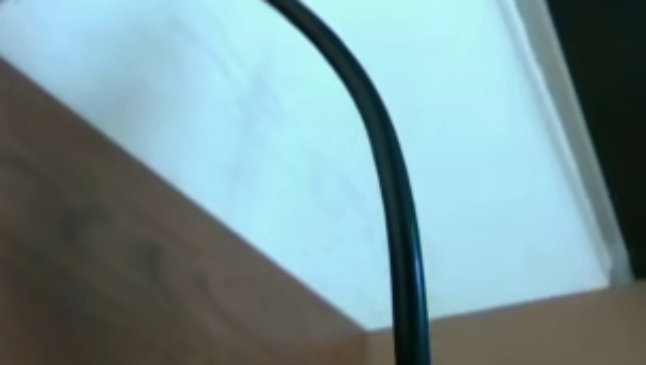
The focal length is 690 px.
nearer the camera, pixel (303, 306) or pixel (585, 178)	pixel (585, 178)
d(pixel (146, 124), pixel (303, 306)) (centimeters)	35.7
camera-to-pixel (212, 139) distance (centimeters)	62.8
